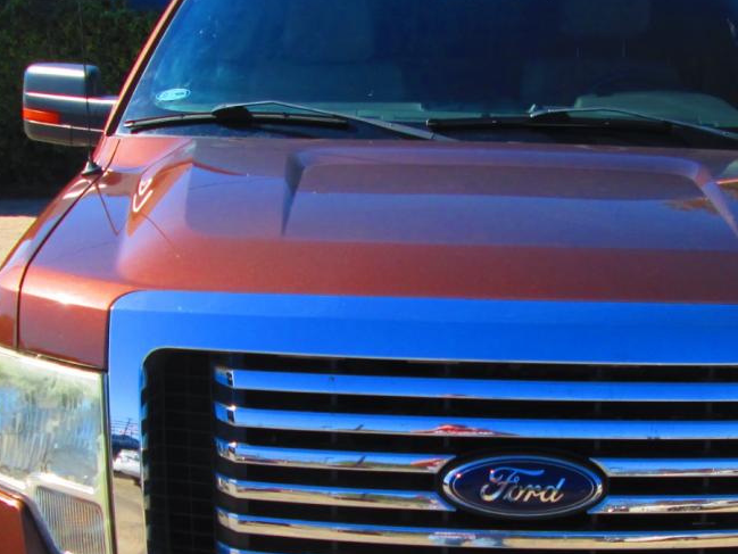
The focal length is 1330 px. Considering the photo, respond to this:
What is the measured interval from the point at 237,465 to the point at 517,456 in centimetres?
45

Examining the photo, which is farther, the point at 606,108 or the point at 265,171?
the point at 606,108

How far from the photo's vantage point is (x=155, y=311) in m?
2.12

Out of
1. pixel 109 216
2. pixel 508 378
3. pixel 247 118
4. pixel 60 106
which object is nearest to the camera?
pixel 508 378

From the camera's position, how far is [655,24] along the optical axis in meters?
3.72

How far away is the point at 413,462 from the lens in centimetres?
207

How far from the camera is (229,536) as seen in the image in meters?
2.16

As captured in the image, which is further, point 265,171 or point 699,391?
point 265,171

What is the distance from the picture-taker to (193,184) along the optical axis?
2.66m

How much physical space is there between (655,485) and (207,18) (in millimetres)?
2150

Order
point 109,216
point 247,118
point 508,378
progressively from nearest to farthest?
point 508,378
point 109,216
point 247,118

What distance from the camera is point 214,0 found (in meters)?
3.82

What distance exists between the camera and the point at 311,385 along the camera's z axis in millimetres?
2064

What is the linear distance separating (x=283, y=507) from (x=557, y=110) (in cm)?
151

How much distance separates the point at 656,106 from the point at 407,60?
653 millimetres

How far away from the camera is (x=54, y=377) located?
221 cm

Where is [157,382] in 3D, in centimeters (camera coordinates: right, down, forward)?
(-34, 17, 214)

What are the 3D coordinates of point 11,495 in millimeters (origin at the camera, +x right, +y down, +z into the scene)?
(-617, 377, 2291)

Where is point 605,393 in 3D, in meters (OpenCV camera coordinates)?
(0.37, 0.18, 2.04)

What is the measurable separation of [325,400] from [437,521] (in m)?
0.26

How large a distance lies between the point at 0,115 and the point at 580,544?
10.9 m

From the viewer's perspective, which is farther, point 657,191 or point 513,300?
point 657,191

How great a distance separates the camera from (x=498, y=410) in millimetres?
2047
